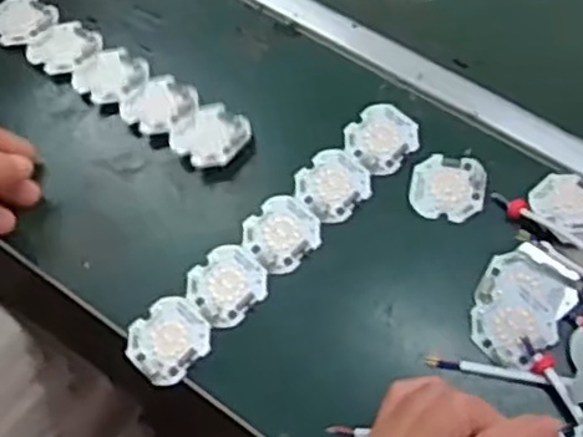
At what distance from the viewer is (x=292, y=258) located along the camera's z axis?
529 millimetres

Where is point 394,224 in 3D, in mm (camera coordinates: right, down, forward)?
(68, 4, 535)

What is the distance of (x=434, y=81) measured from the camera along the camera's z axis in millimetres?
569

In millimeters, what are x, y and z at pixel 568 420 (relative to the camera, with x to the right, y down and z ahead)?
(156, 114, 459)

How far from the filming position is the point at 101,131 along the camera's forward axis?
1.933ft

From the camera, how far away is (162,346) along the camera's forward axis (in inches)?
20.27

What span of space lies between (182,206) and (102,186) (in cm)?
6.0

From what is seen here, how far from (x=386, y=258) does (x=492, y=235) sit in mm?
69

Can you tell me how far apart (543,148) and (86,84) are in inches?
12.83

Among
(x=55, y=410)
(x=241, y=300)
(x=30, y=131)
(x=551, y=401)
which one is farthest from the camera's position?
(x=55, y=410)

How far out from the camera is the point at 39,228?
566 millimetres

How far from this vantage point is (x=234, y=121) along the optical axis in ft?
1.861

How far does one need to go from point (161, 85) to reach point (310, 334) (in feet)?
0.696

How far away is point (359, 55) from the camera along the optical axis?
0.590 m

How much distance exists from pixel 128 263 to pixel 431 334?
20.1cm

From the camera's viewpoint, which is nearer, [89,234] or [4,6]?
[89,234]

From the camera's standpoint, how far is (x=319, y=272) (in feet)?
1.729

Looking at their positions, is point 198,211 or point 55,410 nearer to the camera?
point 198,211

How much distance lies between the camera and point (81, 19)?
0.637 meters

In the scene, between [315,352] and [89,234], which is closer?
[315,352]

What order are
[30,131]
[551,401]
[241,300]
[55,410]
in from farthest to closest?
[55,410] > [30,131] > [241,300] > [551,401]

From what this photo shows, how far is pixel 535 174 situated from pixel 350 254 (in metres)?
0.133

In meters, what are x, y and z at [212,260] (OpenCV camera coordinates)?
(-0.050, 0.027, 0.536)
